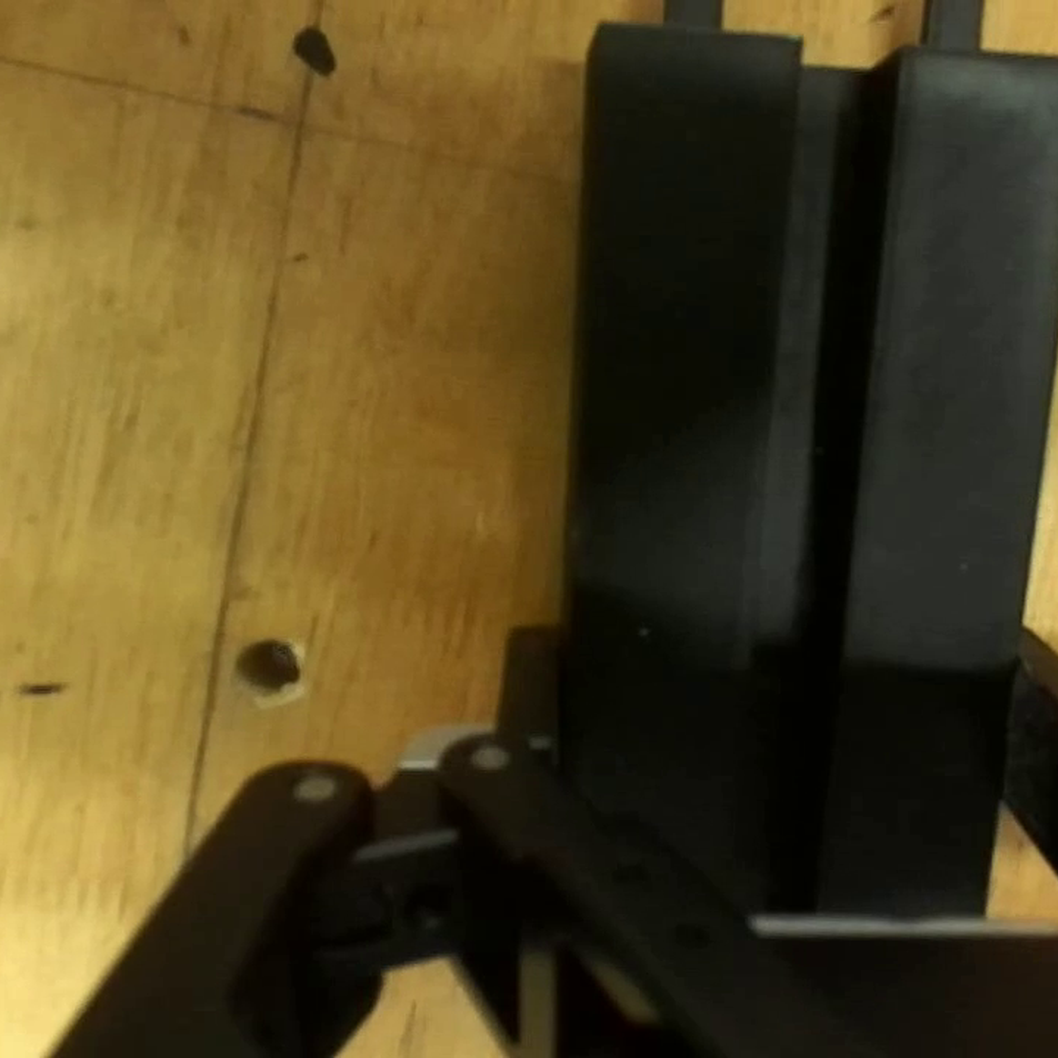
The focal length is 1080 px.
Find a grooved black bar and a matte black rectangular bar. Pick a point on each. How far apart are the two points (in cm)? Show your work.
Grooved black bar: at (689, 134), depth ≈ 12.9 cm
Matte black rectangular bar: at (970, 159), depth ≈ 13.1 cm
Difference in the image plane ≈ 3.5 cm
Depth difference = 13.1 − 12.9 = 0.2 cm
Distance = √(difference in the image plane² + depth difference²) = √(3.5² + 0.2²) = 3.5 cm
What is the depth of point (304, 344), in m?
0.158
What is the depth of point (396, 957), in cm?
11.6
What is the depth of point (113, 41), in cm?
15.0
